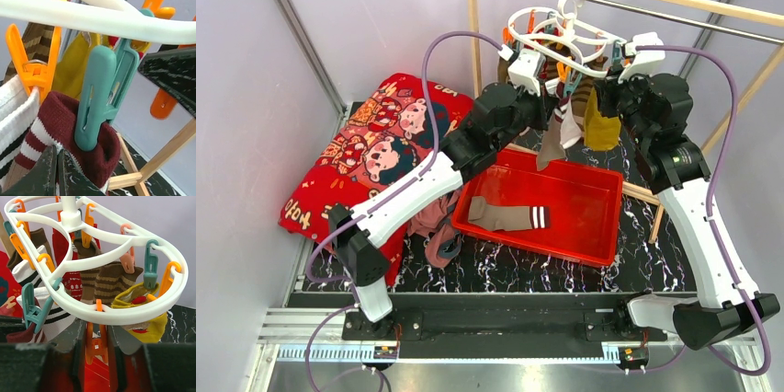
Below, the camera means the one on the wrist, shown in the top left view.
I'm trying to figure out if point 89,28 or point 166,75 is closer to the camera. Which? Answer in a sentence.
In this photo, of point 89,28 and point 166,75, the one closer to the camera is point 89,28.
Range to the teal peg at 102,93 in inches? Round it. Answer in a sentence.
In this image, the depth of the teal peg at 102,93 is roughly 5 in.
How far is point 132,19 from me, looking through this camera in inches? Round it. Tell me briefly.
Point 132,19 appears at a camera distance of 5 in.
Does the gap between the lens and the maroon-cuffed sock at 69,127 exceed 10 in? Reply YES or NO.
NO.
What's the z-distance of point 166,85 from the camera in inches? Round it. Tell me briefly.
Point 166,85 is at a depth of 7 in.
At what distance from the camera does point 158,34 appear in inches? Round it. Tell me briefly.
The distance between the lens and point 158,34 is 5 in.
